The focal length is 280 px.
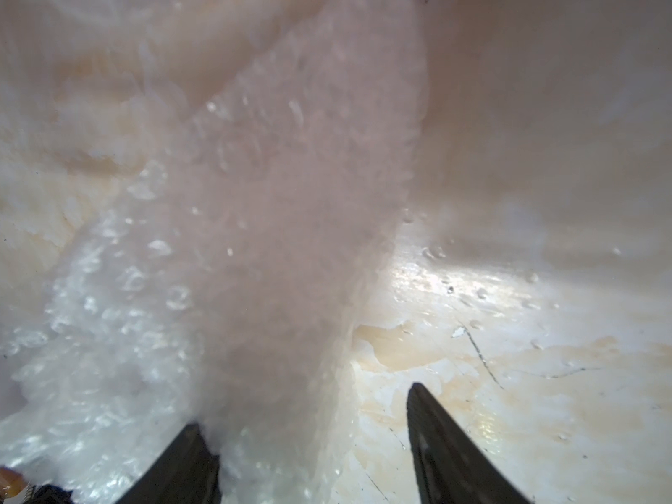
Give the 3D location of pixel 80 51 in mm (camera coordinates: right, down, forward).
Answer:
(-140, -102, 143)

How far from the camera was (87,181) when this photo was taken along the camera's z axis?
0.184 metres

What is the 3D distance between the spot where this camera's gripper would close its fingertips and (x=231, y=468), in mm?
32

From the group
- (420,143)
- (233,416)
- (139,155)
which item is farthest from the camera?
(139,155)

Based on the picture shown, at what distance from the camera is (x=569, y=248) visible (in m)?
0.105

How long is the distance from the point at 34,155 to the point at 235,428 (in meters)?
0.252

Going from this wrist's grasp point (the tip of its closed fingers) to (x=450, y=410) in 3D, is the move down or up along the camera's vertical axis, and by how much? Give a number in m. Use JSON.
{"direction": "down", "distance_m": 0.029}

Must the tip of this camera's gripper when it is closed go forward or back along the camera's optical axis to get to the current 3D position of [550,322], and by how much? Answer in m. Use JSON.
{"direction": "forward", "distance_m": 0.022}

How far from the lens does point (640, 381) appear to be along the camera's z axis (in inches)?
4.57

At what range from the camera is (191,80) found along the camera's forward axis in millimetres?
128

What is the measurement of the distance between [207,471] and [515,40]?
0.489ft

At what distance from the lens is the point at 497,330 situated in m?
0.127

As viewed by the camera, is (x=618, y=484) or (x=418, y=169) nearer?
(x=418, y=169)

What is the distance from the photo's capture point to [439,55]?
94 millimetres

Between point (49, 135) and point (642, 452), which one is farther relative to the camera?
point (49, 135)

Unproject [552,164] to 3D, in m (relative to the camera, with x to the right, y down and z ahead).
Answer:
(0.072, -0.027, 0.097)

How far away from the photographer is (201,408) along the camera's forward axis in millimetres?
79

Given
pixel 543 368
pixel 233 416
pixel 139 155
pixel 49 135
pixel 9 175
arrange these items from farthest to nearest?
1. pixel 9 175
2. pixel 49 135
3. pixel 139 155
4. pixel 543 368
5. pixel 233 416

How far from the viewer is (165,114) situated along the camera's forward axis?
141mm

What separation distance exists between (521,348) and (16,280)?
47.3 cm

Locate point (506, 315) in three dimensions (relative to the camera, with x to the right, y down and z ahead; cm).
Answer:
(7.1, 2.4, 12.3)

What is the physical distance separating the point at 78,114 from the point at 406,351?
231 millimetres

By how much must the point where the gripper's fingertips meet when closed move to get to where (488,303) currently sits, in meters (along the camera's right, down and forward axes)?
(0.069, -0.028, 0.027)

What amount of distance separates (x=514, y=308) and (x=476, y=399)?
0.052 metres

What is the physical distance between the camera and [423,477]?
8.8 centimetres

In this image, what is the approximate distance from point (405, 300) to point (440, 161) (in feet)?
0.202

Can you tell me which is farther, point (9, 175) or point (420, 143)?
point (9, 175)
